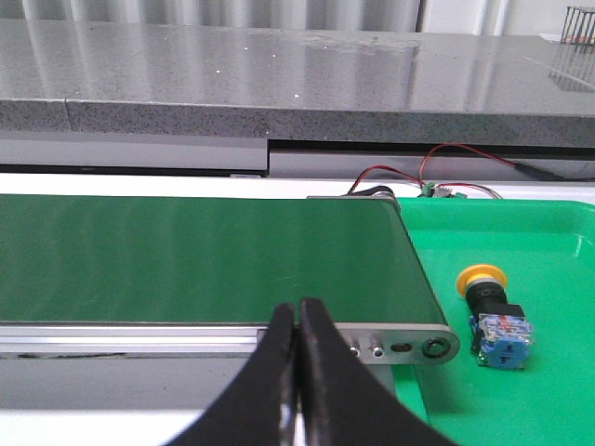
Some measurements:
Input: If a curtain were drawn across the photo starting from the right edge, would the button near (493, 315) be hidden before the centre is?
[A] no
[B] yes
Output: B
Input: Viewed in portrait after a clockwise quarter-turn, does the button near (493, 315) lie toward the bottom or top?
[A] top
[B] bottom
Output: B
